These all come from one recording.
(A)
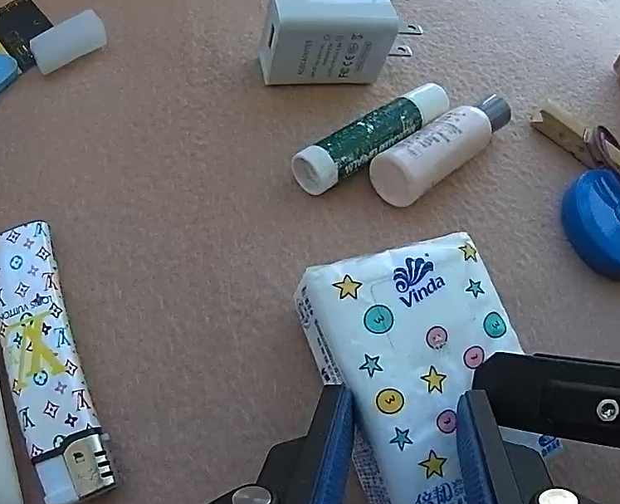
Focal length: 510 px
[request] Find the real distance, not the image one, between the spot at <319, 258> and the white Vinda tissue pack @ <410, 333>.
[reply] about 4.9 cm
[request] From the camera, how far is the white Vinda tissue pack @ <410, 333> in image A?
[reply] about 12.5 cm
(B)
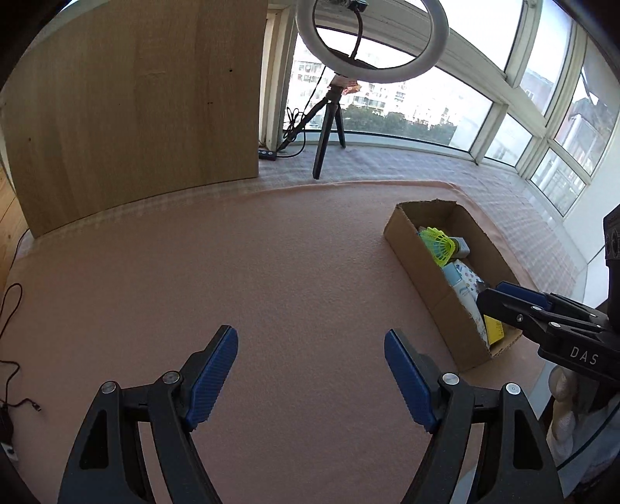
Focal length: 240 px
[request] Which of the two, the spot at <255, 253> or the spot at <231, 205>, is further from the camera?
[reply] the spot at <231, 205>
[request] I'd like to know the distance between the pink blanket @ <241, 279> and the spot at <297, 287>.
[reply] about 7.3 cm
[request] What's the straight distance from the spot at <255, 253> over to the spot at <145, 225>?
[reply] about 19.9 cm
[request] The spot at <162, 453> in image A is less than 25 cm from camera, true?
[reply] yes
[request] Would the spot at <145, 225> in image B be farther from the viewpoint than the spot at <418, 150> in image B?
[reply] no
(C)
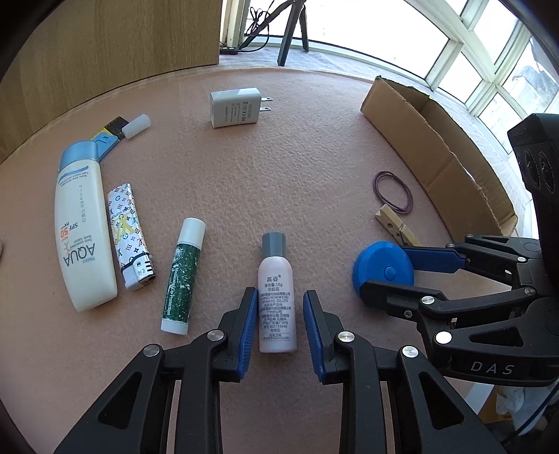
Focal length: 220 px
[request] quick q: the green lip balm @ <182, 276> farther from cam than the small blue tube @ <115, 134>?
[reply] no
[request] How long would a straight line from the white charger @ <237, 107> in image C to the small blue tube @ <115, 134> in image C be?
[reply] about 13.9 cm
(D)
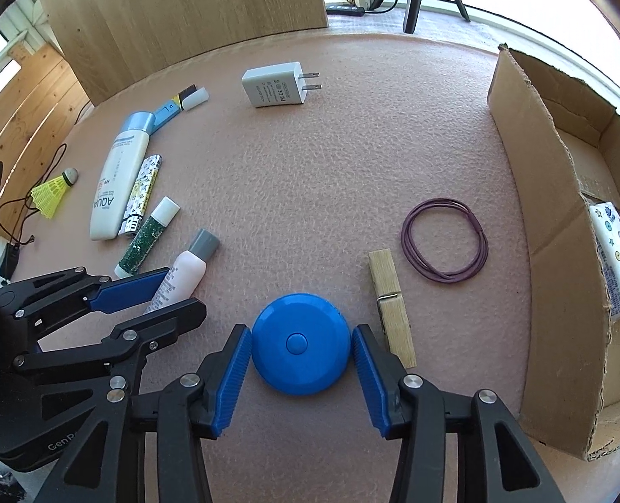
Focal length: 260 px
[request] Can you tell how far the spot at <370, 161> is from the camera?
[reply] about 16.1 cm
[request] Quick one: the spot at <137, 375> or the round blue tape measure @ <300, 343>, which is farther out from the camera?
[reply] the round blue tape measure @ <300, 343>
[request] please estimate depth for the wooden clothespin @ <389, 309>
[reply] about 11.4 cm
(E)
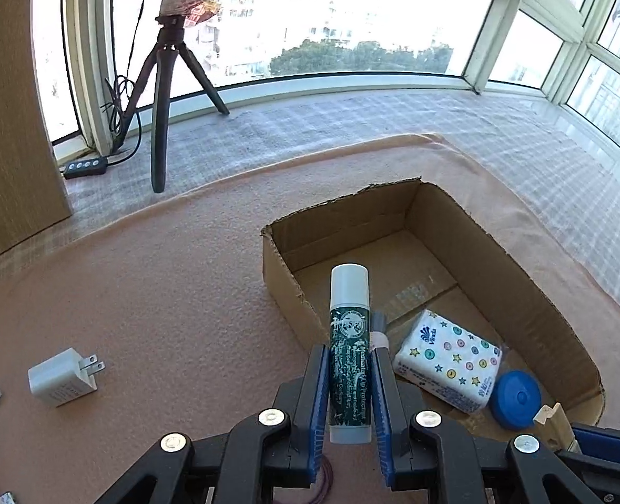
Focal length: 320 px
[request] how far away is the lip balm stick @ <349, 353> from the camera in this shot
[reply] about 11.2 cm
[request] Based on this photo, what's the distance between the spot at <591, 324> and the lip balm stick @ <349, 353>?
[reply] about 36.4 cm
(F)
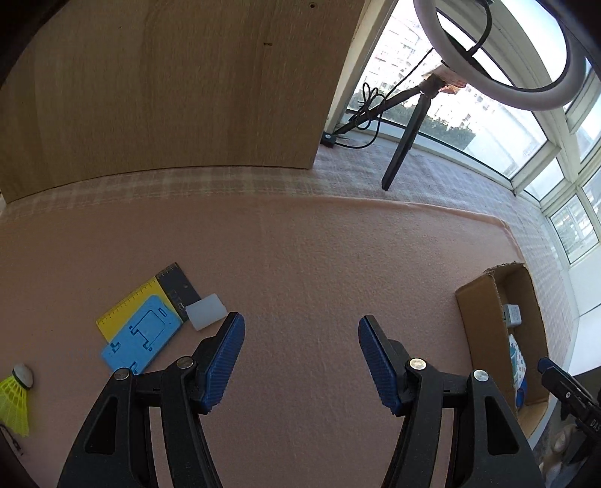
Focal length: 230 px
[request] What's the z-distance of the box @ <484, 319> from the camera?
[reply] about 20.4 cm
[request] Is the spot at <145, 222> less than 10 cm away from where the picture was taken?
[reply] no
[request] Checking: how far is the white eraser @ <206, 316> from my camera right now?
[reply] about 16.4 cm
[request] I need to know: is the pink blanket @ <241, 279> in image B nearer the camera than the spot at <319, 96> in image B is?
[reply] yes
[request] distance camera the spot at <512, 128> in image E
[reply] about 62.8 cm
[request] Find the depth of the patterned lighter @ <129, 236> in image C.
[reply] about 11.6 cm
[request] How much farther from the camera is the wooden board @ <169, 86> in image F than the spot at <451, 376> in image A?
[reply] 3.5 cm
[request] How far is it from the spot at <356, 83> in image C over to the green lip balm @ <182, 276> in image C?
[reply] about 44.3 cm
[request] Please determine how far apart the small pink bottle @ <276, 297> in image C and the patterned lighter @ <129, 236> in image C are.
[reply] about 10.2 cm
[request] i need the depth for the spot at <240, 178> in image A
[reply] about 17.3 cm
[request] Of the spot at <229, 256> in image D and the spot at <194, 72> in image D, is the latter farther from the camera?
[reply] yes
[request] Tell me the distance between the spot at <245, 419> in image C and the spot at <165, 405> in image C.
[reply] about 6.8 cm
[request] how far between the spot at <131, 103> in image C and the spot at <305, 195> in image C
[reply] about 26.2 cm
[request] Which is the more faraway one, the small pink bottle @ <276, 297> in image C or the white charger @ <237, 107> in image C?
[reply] the white charger
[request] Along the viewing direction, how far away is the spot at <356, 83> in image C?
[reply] about 32.6 cm
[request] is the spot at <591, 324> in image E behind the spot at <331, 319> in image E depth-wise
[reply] yes
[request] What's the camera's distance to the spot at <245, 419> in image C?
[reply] about 9.2 cm
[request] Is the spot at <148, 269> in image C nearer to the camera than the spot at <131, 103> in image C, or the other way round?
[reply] the spot at <148, 269> in image C
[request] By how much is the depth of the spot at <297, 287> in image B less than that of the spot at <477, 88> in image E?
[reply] 45.5 cm
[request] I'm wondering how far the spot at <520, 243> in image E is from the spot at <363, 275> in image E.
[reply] about 32.3 cm
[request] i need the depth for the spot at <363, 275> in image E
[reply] about 13.0 cm
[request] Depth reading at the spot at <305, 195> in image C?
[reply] about 16.9 cm
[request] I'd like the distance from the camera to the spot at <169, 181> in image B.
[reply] about 35.5 cm
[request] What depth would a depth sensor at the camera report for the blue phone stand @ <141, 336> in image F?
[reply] about 14.2 cm
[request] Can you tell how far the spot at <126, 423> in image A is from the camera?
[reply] about 13.1 cm
